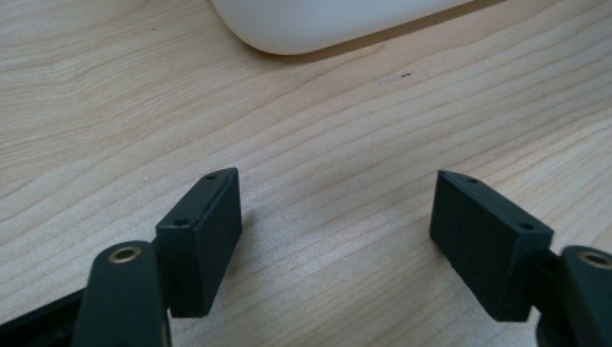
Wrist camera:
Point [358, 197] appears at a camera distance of 11.2 centimeters.
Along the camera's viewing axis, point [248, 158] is 11.9 centimeters out.
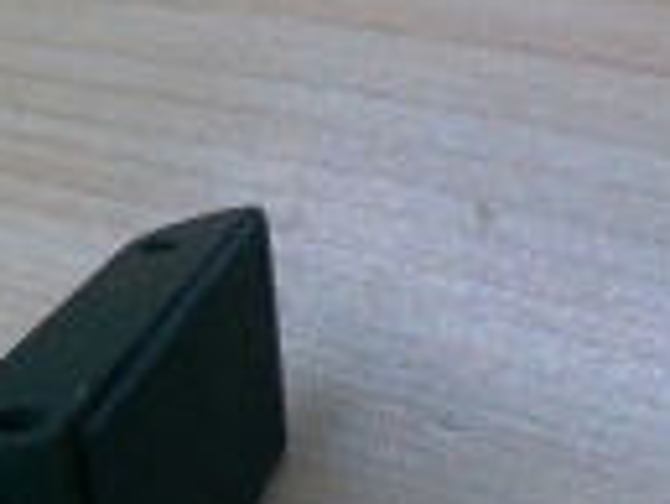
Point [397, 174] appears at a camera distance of 11.5 centimeters.
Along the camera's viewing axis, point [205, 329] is 8.2 centimeters out.
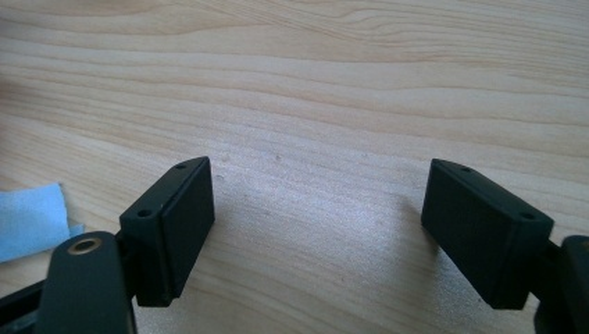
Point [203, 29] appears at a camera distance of 14.6 centimeters.
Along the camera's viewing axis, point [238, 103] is 12.4 centimeters out.
